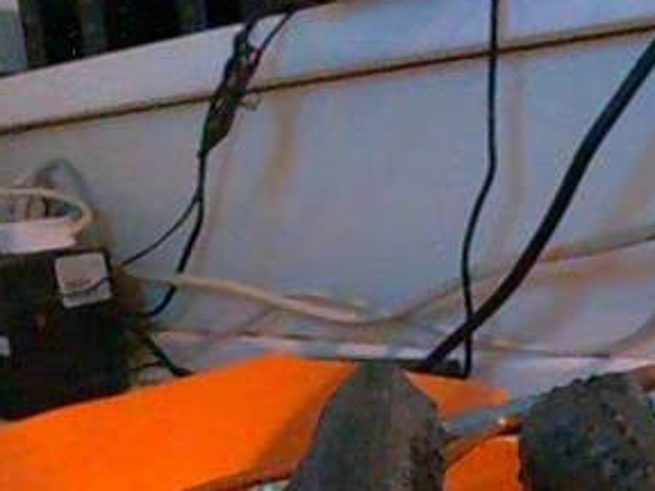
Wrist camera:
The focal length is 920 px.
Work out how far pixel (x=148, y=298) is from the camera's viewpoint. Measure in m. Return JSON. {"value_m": 0.66}
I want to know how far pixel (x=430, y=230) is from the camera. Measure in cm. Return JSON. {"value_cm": 49}
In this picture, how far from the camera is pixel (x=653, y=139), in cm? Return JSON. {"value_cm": 40}
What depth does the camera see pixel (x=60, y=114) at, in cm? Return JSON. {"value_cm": 70}
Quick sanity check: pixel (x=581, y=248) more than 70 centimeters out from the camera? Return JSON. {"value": false}
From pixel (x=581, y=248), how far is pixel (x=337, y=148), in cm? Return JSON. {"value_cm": 17}
